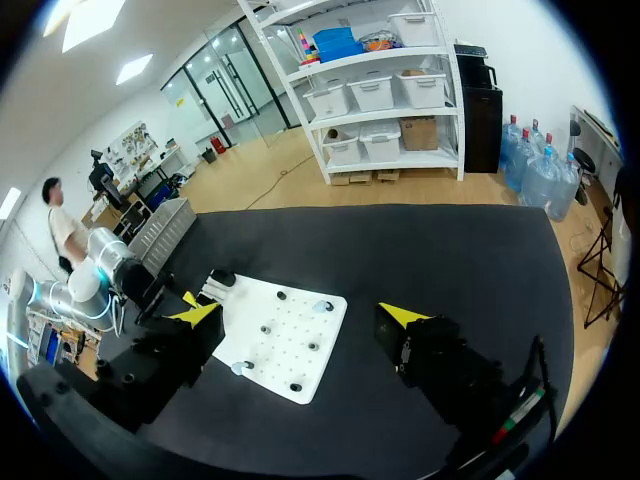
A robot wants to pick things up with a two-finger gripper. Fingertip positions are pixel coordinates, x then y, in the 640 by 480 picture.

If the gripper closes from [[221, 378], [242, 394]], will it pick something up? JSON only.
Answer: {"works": false, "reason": "misses"}

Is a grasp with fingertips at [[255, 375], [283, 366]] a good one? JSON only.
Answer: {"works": false, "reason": "misses"}

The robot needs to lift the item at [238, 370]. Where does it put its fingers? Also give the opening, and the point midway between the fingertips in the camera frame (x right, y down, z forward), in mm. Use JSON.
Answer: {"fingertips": [[237, 358], [255, 379]], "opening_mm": 47, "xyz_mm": [-87, 193, 247]}

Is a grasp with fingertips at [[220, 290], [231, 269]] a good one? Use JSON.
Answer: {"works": true}

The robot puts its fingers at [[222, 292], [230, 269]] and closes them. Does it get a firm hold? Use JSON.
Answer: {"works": true}

